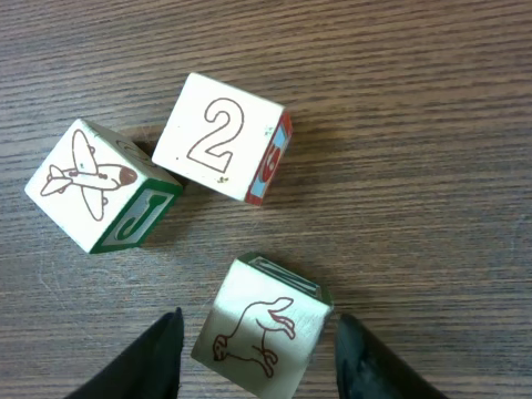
Lateral offset, tool tip to the airplane cube at (99, 187) (millimetres)?
=> 47mm left
how far till the fingertips are even with the airplane cube at (99, 187)
(in millimetres)
=> 25mm
Quick one: depth of the cream wooden letter cube at (258, 337) (millimetres)?
=> 82mm
Which way in the onboard image, up or down, gets the tool pointing at the airplane cube at (99, 187)?
=> up
